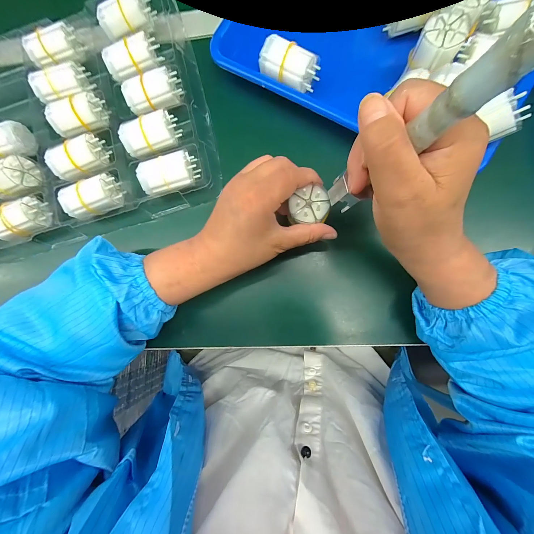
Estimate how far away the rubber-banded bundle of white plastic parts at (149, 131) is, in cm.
27.8
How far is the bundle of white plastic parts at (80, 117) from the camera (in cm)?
29.0
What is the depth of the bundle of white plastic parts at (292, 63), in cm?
26.0
